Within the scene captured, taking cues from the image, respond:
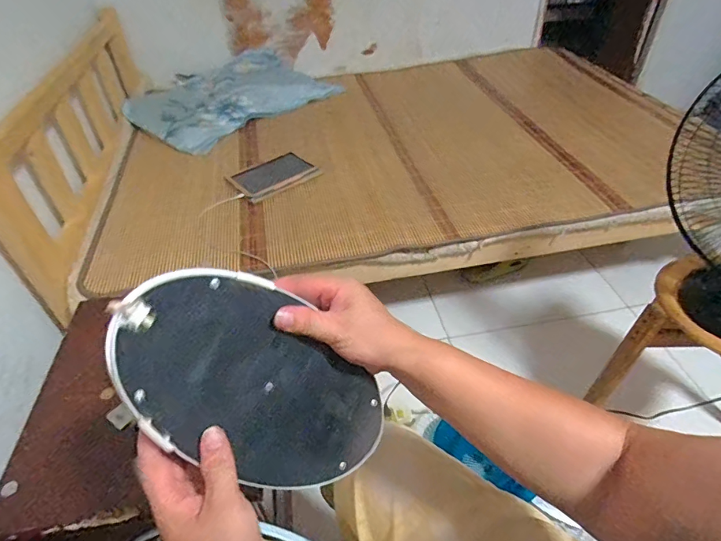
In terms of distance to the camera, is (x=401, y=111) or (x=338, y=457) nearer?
(x=338, y=457)

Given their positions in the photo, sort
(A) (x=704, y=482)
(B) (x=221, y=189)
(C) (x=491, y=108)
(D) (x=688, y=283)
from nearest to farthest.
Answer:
(A) (x=704, y=482), (D) (x=688, y=283), (B) (x=221, y=189), (C) (x=491, y=108)

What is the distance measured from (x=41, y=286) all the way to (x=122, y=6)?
1.181 meters

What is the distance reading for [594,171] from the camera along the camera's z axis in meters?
1.234

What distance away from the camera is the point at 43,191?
1.021 meters

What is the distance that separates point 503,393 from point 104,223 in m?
1.144

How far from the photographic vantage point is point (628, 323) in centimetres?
133.5

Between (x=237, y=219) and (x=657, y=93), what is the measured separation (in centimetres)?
229.2

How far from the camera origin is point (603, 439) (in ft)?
1.091

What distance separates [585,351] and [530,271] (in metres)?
0.354

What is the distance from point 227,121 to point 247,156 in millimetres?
219

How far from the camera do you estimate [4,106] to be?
1.023 metres

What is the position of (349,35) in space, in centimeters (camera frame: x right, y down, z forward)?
(-4.2, -92.6, 173.7)

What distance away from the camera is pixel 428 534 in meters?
0.461

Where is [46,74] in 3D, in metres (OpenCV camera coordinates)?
(-0.823, -0.513, 1.155)

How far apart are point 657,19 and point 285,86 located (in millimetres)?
1512

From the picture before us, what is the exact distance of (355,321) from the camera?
14.01 inches

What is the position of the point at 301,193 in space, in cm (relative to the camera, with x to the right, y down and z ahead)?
(-16.4, -21.2, 121.9)

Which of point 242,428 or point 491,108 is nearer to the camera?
point 242,428

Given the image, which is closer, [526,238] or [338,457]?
[338,457]

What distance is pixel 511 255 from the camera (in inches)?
44.64

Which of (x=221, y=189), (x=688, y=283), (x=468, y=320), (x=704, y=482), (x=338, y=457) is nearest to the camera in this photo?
(x=704, y=482)

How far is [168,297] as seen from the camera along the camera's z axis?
31.5 cm
